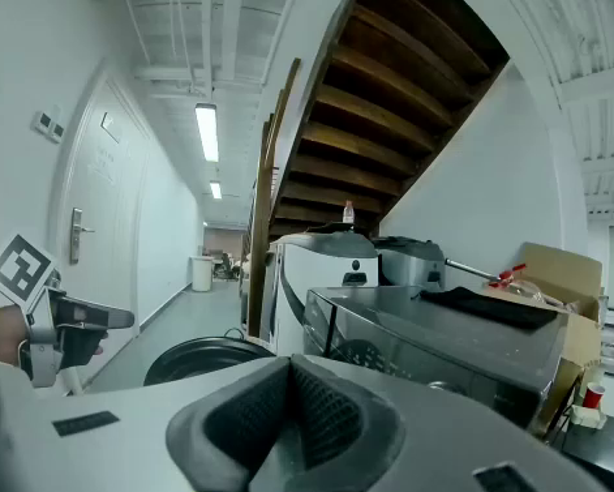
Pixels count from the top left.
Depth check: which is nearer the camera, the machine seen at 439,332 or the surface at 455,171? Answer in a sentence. Between the machine seen at 439,332 and the surface at 455,171, the one closer to the camera is the machine seen at 439,332.
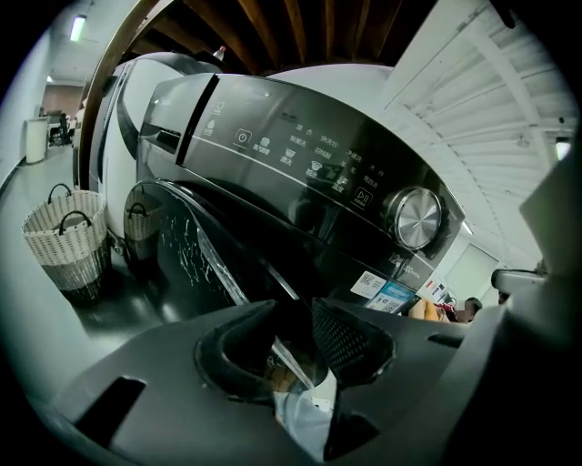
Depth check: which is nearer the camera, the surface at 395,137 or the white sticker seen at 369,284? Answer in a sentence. Between the surface at 395,137 and the white sticker seen at 369,284, the one closer to the camera is the surface at 395,137.
